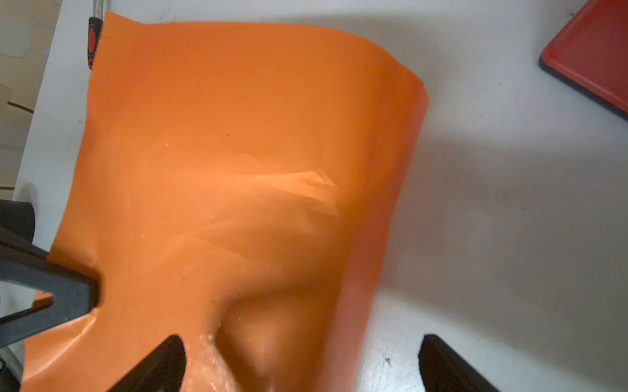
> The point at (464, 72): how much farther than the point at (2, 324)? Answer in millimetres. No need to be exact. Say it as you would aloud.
Forty-nine millimetres.
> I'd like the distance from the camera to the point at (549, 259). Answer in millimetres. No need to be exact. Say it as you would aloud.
One hundred thirty-one millimetres.
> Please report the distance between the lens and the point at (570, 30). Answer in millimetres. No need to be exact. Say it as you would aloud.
One hundred twenty-two millimetres.
